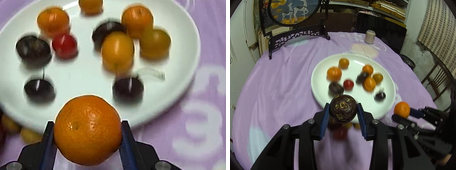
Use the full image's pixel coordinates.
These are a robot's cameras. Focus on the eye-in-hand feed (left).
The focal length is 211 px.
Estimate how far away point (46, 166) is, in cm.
8.9
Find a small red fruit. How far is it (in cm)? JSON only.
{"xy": [64, 45], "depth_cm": 24.1}
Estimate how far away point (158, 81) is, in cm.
21.2
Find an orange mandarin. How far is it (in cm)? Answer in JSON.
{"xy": [88, 130], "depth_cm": 10.0}
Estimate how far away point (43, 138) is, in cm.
10.3
